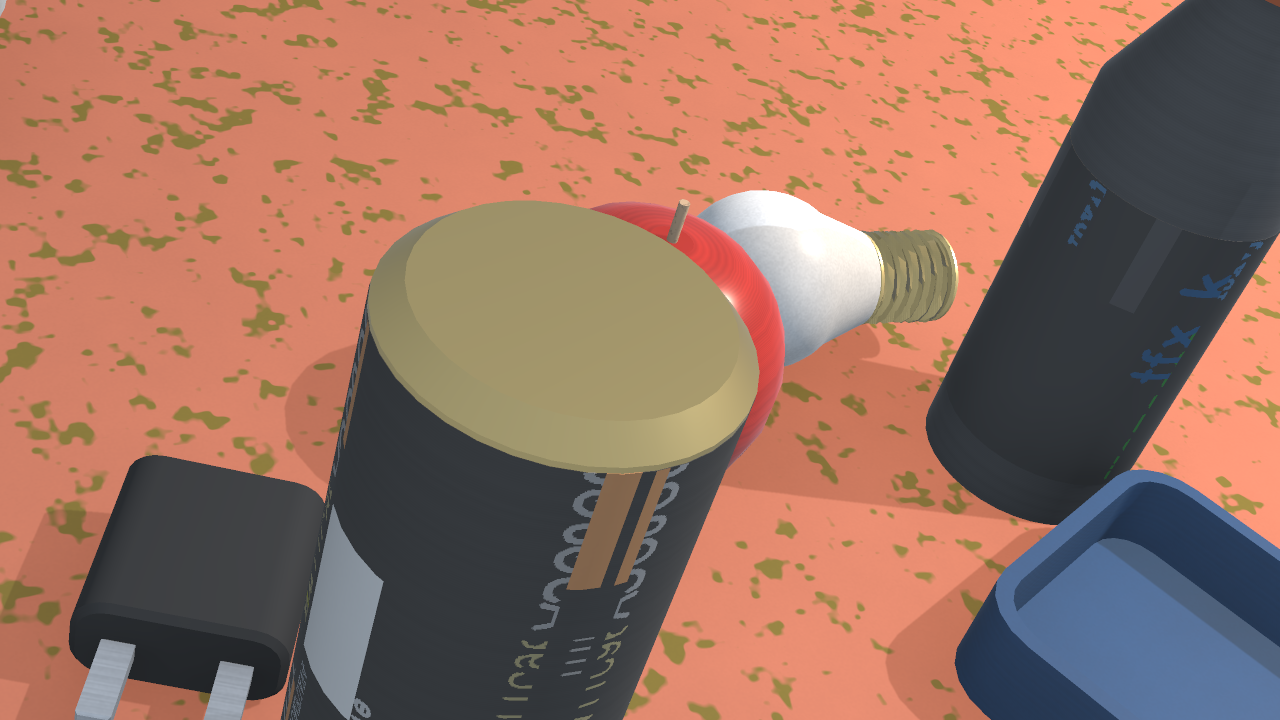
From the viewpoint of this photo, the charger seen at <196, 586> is 30.6 centimeters away.
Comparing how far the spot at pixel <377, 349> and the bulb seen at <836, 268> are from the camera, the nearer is the spot at pixel <377, 349>.
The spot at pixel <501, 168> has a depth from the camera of 47.8 centimeters.
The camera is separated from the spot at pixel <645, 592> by 21.9 centimeters.
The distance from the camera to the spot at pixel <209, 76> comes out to 47.5 centimeters.
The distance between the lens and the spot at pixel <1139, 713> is 37.1 centimeters.
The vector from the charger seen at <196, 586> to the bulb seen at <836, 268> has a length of 18.3 centimeters.
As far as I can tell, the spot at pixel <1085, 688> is 34.3 centimeters from the camera.
